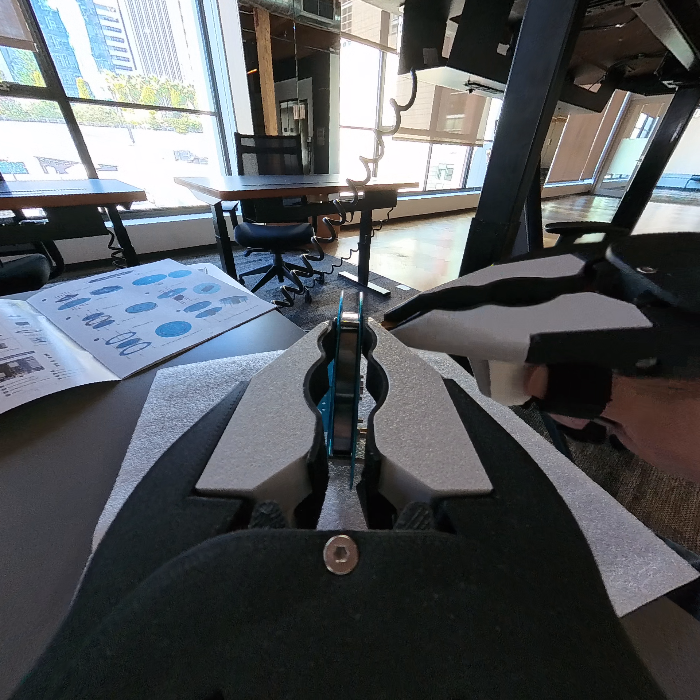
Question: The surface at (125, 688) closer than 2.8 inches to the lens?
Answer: Yes.

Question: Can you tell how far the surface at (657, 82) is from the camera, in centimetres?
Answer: 95 centimetres from the camera.

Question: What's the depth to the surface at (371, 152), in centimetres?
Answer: Its depth is about 414 centimetres.

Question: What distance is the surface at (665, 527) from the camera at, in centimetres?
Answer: About 87 centimetres from the camera.

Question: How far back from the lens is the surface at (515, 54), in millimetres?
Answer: Close to 420 millimetres.

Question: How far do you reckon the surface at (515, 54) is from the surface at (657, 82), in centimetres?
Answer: Close to 103 centimetres.

